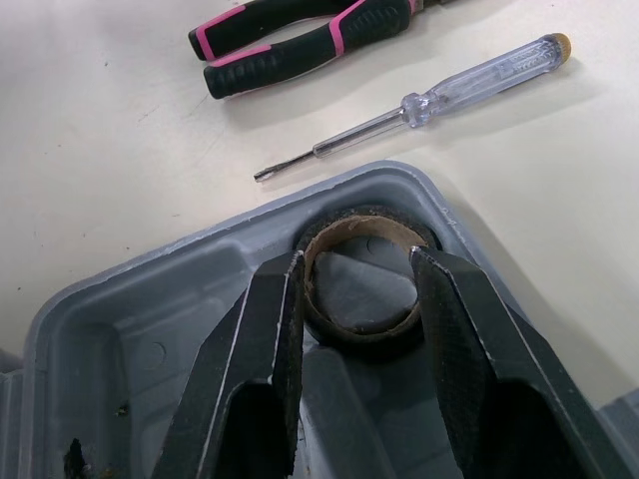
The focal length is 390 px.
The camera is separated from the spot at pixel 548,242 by 0.121 m.
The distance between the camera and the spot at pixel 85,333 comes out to 0.111 m.
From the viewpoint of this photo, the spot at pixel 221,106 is 0.175 m away.
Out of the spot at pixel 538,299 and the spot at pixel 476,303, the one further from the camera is the spot at pixel 538,299.
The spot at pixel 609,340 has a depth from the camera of 0.104 m.
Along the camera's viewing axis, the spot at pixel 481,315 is 0.065 m out.
